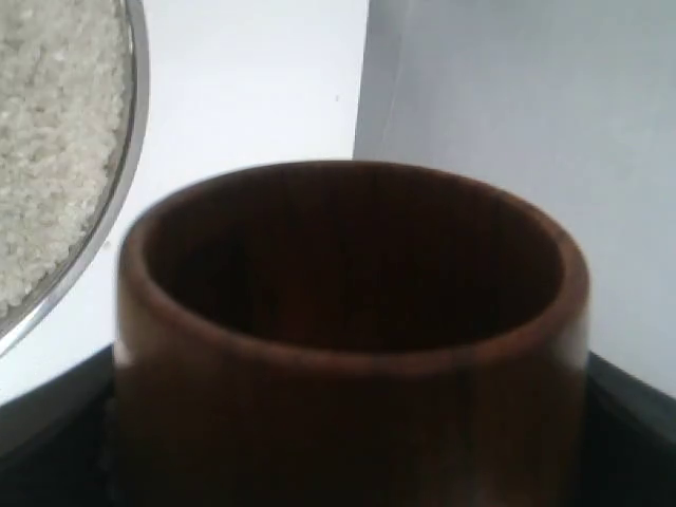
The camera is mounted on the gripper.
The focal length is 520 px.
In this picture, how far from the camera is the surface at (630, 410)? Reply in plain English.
Approximately 7.6 cm.
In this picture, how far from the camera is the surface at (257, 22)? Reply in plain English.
Approximately 31.8 cm.
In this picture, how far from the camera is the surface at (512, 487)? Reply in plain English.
Approximately 6.7 cm.
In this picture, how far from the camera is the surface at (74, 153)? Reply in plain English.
Approximately 20.5 cm.
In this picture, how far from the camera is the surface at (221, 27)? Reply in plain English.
Approximately 29.5 cm.
